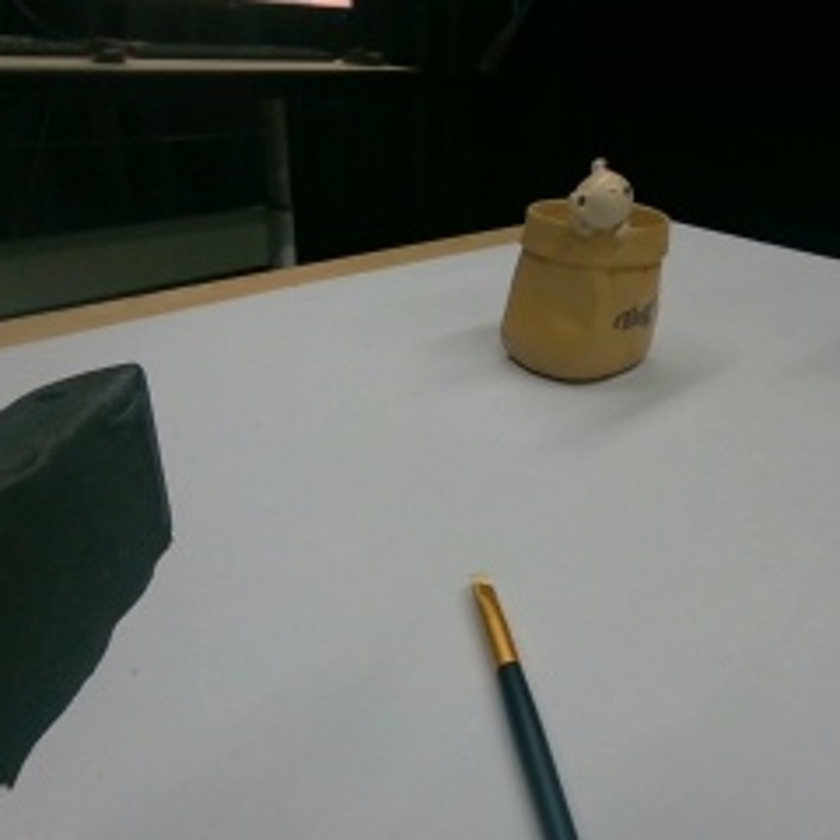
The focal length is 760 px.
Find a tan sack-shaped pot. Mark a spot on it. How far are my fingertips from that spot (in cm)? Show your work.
Where the fingertips would meet: pixel (555, 463), depth ≈ 11.2 cm
Tan sack-shaped pot: pixel (586, 292), depth ≈ 36.5 cm
Forward = object depth − fingertip depth = 36.5 − 11.2 = 25.3 cm
Right of the fingertips ≈ 3.9 cm
Down from the fingertips ≈ -6.7 cm
Total distance = √(forward² + right² + down²) = √(25.3² + 3.9² + (-6.7)²) = 26.5 cm
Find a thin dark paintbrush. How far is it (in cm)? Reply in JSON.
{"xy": [526, 712], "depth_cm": 19.0}
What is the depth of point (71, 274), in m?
1.66
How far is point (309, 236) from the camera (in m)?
2.58
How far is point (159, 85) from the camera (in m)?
1.11
